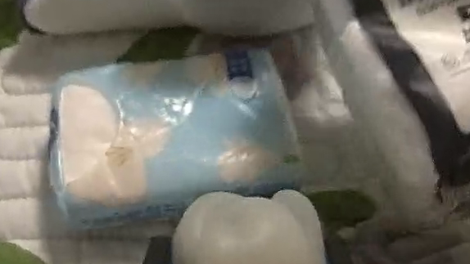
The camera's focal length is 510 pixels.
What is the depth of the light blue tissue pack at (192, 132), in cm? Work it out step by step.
Real size ≈ 7.5 cm
Opposite edges: (49, 155), (290, 118)
Apparent size = √((290 − 49)² + (155 − 118)²) = 244 px
Distance from the camera = focal length × real size / apparent size = 510 × 7.5 / 244 = 15.7 cm
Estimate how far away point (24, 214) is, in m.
0.152
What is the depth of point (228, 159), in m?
0.147
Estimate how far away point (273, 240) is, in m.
0.098
